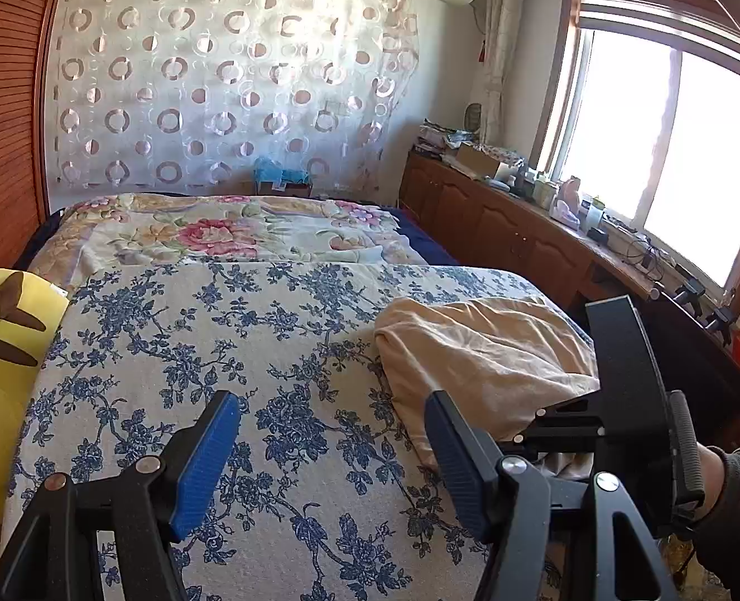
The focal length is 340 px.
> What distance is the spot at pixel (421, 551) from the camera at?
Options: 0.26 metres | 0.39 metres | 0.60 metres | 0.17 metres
0.17 metres
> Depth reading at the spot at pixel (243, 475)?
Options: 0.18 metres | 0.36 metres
0.18 metres
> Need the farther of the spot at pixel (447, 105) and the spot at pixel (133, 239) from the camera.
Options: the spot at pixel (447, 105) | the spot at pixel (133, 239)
the spot at pixel (447, 105)
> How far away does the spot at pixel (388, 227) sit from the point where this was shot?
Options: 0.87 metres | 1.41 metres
1.41 metres
